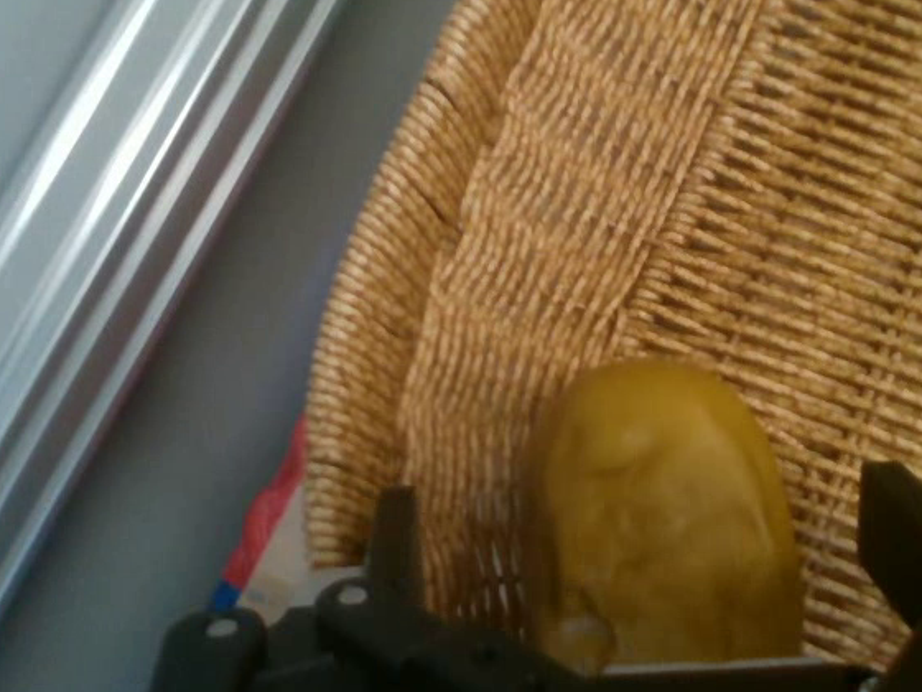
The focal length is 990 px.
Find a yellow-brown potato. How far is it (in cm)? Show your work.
Position in the image: (659, 551)
Edge pixels: (527, 525), (786, 501)
Size in the image = √((786 − 527)² + (525 − 501)²) = 260 px
Actual size ≈ 4.8 cm
Depth = focal length × actual size / size in the image = 990 × 4.8 / 260 = 18.3 cm
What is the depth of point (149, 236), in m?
0.40
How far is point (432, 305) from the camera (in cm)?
21.5
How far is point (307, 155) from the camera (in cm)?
42.5
